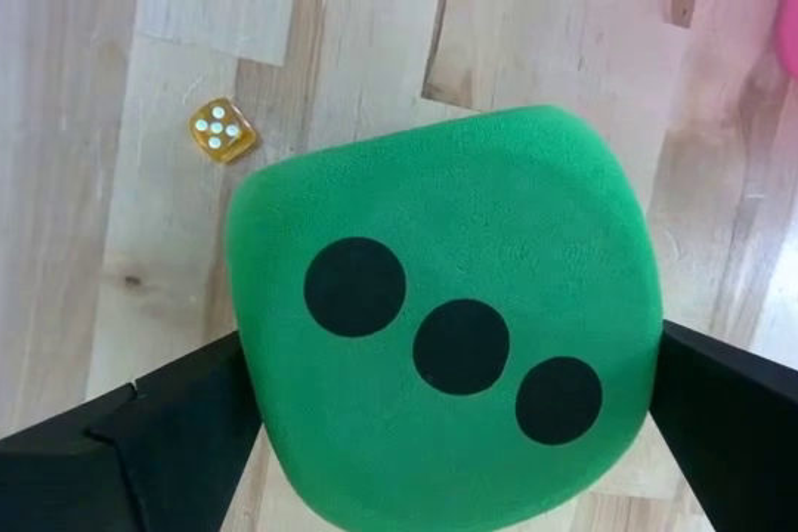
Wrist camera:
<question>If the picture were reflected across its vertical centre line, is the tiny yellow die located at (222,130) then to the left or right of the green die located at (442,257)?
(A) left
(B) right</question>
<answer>(B)</answer>
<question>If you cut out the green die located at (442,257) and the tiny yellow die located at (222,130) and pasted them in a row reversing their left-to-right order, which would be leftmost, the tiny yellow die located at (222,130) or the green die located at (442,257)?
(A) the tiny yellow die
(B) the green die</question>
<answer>(B)</answer>
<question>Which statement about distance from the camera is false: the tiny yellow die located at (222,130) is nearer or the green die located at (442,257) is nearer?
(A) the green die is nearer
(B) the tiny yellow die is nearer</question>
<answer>(B)</answer>
